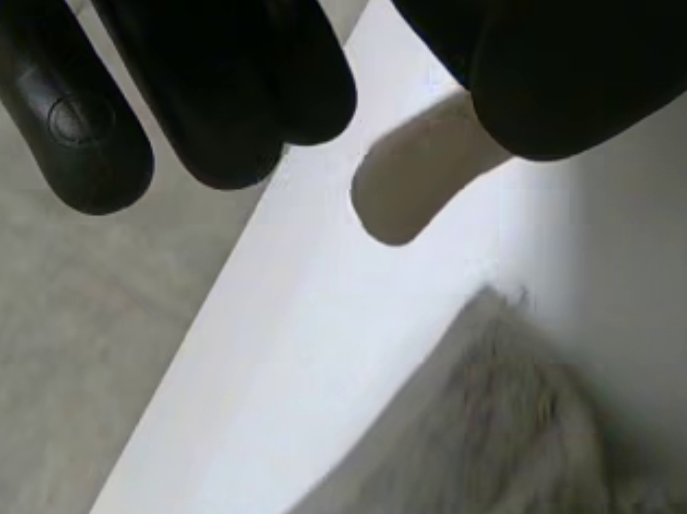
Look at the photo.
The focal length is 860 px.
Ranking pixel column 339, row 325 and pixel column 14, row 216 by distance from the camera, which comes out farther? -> pixel column 14, row 216
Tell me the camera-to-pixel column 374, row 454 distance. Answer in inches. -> 9.1
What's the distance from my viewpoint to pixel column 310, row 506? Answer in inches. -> 9.5
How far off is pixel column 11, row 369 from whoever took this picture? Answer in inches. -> 19.6
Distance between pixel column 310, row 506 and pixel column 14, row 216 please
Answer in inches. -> 13.4
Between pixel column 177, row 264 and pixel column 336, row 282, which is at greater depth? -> pixel column 177, row 264
